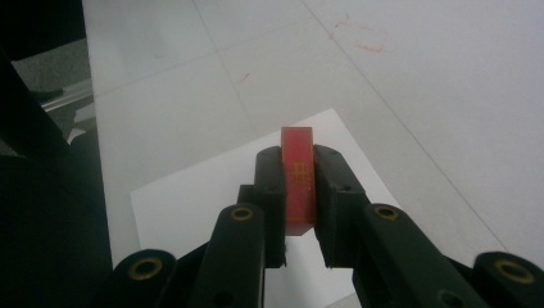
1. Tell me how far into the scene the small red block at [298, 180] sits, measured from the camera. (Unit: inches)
3.6 inches
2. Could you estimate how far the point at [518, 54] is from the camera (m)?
0.205 metres
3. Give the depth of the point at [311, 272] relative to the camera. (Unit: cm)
14.7 centimetres
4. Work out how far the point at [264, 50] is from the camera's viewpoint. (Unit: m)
0.230 metres
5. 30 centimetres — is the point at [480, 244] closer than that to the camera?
Yes
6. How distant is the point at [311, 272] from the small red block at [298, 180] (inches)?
3.1 inches
